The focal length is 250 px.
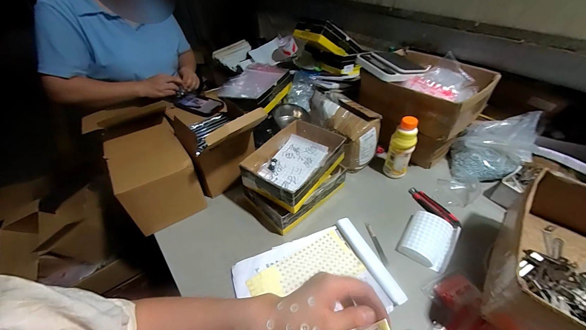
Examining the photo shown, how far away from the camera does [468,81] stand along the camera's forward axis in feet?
2.487

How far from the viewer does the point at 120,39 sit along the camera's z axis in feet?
2.451

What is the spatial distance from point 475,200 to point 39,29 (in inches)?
47.23

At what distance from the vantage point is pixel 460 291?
0.501 m

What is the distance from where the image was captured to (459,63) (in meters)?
0.780

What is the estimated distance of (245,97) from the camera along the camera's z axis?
811 mm

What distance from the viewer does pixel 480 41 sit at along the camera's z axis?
71.5 cm

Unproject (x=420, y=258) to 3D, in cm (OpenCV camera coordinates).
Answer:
(28.8, 21.1, 56.6)

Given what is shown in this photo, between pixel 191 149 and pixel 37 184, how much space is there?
4.602 feet

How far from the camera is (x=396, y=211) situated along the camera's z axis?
68.2cm

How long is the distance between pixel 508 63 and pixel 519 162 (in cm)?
27.9

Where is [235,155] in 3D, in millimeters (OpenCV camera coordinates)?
(-157, -25, 688)

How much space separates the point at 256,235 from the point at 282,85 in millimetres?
543

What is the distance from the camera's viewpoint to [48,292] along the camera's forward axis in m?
0.220

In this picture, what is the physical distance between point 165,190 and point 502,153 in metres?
0.907

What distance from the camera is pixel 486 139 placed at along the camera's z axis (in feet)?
2.422

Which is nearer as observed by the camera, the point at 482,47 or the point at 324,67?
the point at 482,47

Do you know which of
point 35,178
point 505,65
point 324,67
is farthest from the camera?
point 35,178

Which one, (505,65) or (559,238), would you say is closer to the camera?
(559,238)

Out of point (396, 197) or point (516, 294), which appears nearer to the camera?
point (516, 294)

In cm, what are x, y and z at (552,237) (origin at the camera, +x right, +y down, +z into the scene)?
(53.9, 15.0, 51.9)

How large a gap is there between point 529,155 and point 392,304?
0.588 meters

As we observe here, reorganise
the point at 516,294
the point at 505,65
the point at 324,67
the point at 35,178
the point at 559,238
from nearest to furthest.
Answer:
the point at 516,294 → the point at 559,238 → the point at 505,65 → the point at 324,67 → the point at 35,178
